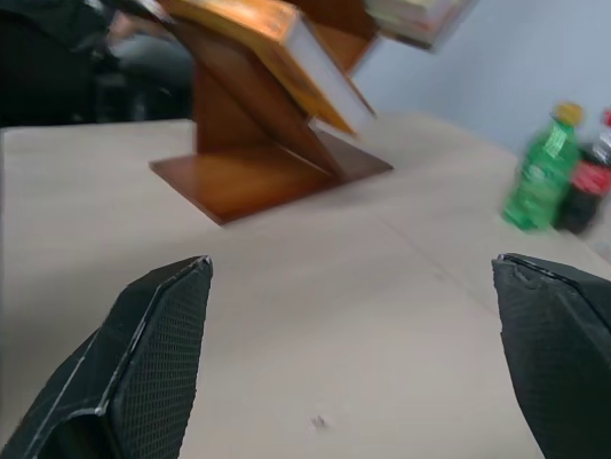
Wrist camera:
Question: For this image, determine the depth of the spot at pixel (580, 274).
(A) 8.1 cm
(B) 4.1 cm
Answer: A

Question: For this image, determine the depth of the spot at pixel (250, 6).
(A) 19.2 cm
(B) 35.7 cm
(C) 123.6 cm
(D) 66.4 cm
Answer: B

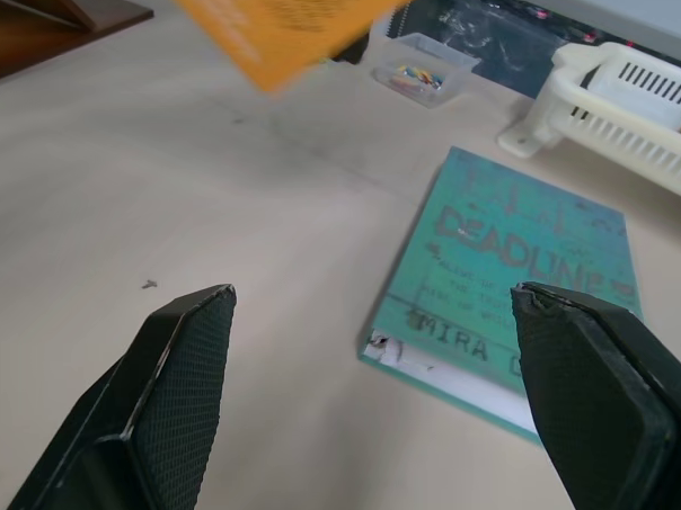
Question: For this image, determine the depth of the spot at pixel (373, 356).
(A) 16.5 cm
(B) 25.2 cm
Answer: B

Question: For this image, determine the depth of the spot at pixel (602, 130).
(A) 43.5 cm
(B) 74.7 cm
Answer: A

